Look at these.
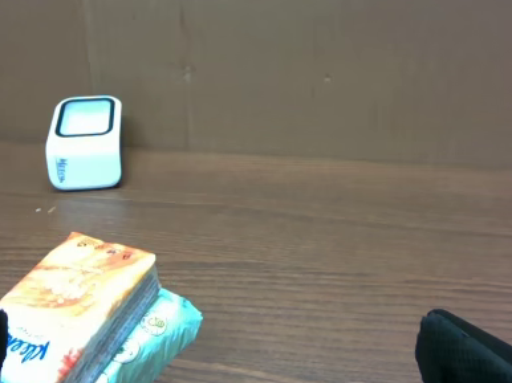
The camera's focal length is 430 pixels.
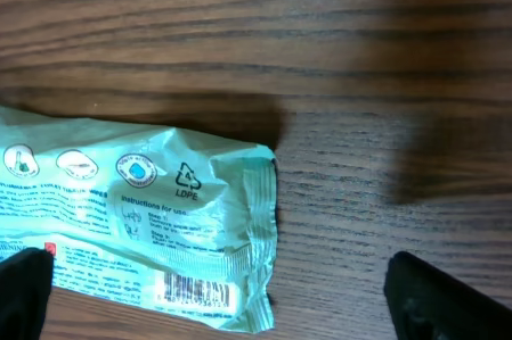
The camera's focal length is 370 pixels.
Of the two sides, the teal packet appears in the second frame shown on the left.
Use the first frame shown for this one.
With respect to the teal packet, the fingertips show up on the right side of the frame.
